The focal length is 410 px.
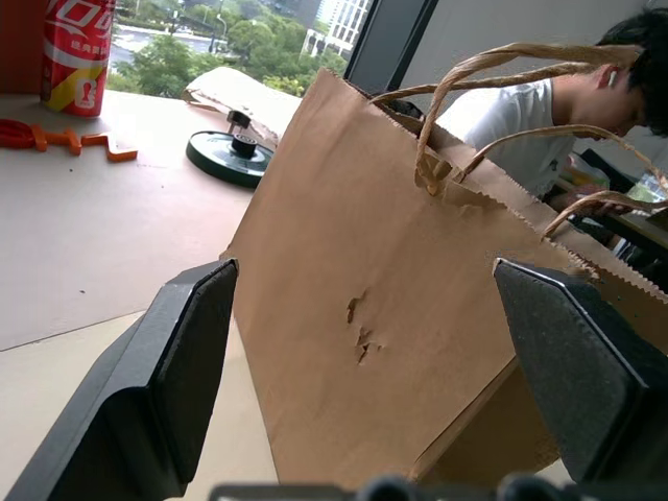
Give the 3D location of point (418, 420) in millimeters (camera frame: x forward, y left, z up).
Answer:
(135, -27, -54)

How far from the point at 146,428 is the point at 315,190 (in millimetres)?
162

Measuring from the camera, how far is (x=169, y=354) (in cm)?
6.5

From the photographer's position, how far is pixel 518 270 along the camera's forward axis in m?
0.10

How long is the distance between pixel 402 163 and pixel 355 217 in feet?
0.10

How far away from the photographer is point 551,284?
0.271 feet

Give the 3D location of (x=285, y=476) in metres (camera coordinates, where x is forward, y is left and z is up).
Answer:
(0.178, 0.022, -0.095)

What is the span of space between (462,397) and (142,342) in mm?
95

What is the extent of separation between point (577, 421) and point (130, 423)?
0.244 feet

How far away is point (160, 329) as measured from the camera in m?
0.07

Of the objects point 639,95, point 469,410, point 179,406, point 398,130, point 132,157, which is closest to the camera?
point 179,406

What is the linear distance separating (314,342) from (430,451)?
2.86 inches

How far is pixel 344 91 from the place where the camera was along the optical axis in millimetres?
213

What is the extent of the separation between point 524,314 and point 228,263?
6.9 cm

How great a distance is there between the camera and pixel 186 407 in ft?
0.23

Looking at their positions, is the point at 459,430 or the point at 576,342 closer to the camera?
the point at 576,342

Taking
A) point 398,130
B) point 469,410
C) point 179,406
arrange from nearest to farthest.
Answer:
1. point 179,406
2. point 469,410
3. point 398,130

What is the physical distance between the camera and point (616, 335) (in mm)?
68

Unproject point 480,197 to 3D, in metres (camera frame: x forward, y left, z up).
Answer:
(0.135, -0.047, 0.019)

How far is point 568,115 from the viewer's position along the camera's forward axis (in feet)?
2.83

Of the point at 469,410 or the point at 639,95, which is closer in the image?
the point at 469,410

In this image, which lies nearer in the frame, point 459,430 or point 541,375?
point 541,375

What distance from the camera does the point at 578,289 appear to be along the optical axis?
3.09 inches
